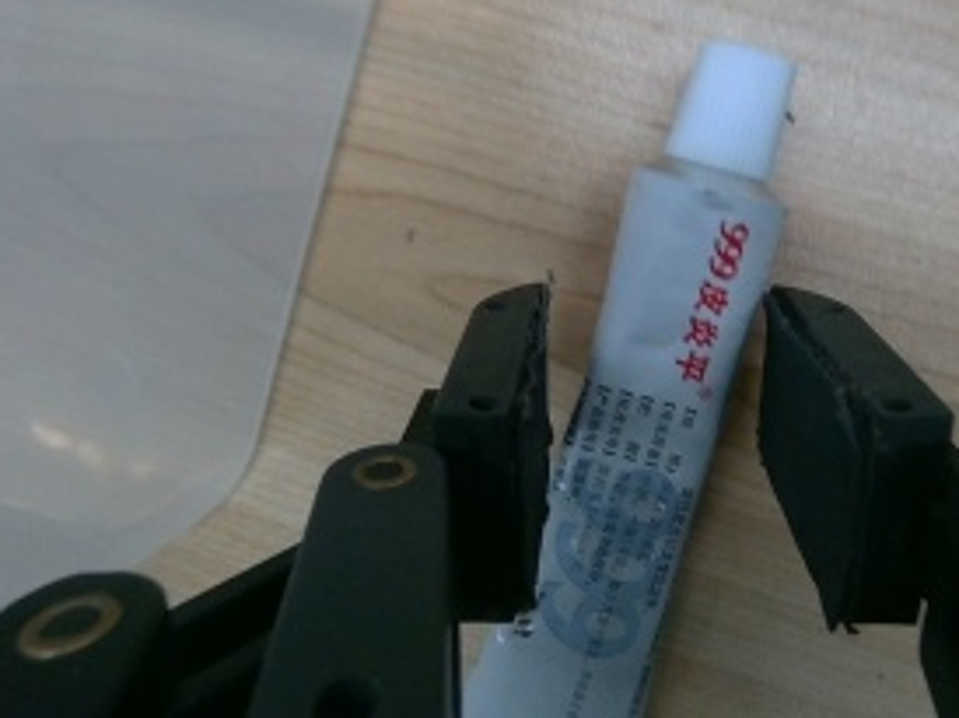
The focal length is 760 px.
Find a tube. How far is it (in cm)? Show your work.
Location: (677, 351)
Edge pixels: (589, 375), (722, 419)
Size in pixels = √((722 − 589)² + (419 − 375)²) = 140 px
Actual size ≈ 2.0 cm
Depth = focal length × actual size / size in pixels = 760 × 2.0 / 140 = 10.9 cm
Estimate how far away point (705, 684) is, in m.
0.13
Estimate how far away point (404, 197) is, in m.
0.12
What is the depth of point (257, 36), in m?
0.12
